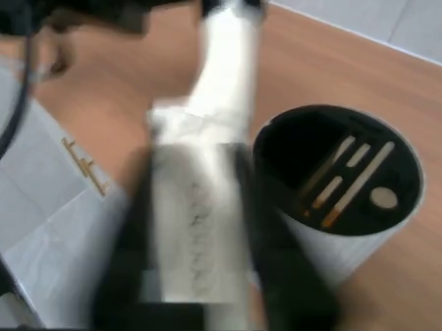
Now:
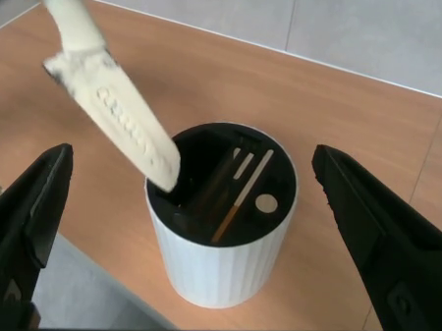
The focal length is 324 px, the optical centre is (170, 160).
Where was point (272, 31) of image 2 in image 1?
[378, 19]
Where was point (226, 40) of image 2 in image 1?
[320, 25]
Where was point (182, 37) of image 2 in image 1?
[271, 17]
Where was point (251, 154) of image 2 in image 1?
[367, 145]
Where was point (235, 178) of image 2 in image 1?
[348, 166]
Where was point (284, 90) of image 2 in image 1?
[382, 85]
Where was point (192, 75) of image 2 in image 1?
[278, 57]
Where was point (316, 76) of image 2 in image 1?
[422, 74]
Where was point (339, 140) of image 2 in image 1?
out of view
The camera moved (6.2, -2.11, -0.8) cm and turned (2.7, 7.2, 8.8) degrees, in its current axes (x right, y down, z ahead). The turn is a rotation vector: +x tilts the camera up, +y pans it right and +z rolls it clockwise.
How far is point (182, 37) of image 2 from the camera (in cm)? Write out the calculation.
Same point in image 1: (271, 17)
Lens distortion: small
Without the rotation = (271, 17) rotated by (-2.7, -7.2, -8.8) degrees = (206, 28)
Shift in x = 206 - 182 = 24 px
Pixels from centre = 206 - 170 = 36 px
Depth = (focal length · move right - pixels from centre · move ahead) / shift = (324 · 6.2 - 36 · (-0.8)) / 24 = (2008.8 - (-28.8)) / 24 = 2037.6 / 24 = 84.9 cm
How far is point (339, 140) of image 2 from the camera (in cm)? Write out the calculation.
Same point in image 1: out of view, so can't triangulate
Depth ≈ 57.4 cm
